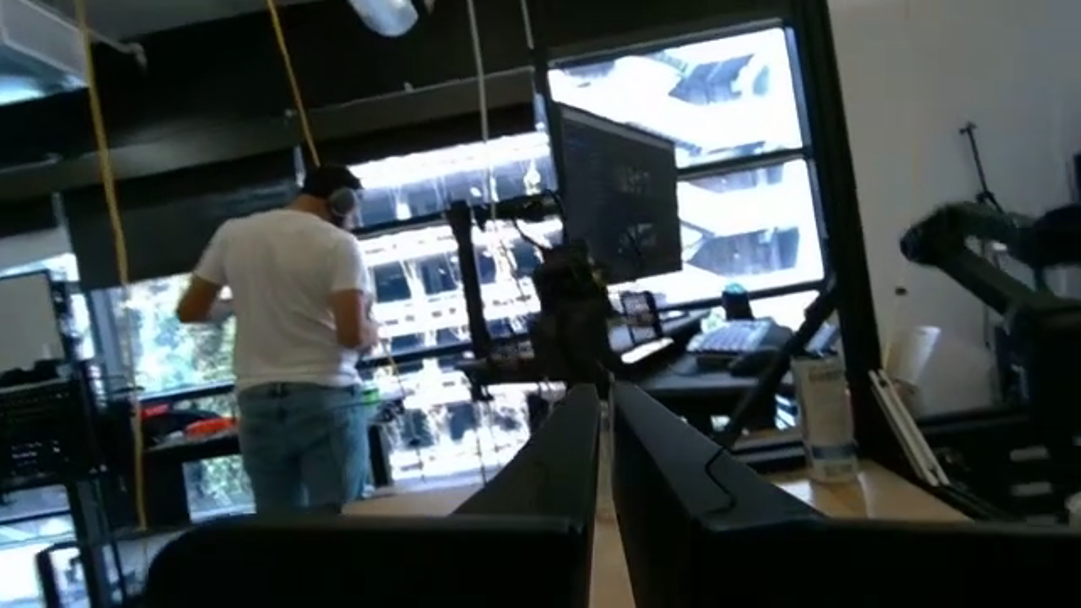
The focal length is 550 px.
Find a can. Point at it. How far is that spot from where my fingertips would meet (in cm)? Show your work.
Where the fingertips would meet: pixel (596, 405), depth: about 11.0 cm
Can: pixel (828, 429), depth: about 64.3 cm
Forward = object depth - fingertip depth = 64.3 - 11.0 = 53.3 cm
Right of the fingertips: about 32.5 cm
Down from the fingertips: about 12.3 cm
Distance = sqrt(forward^2 + right^2 + down^2) = sqrt(53.3^2 + 32.5^2 + 12.3^2) = 63.6 cm
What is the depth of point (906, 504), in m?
0.571
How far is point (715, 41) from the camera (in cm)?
333.5
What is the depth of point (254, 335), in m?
1.570
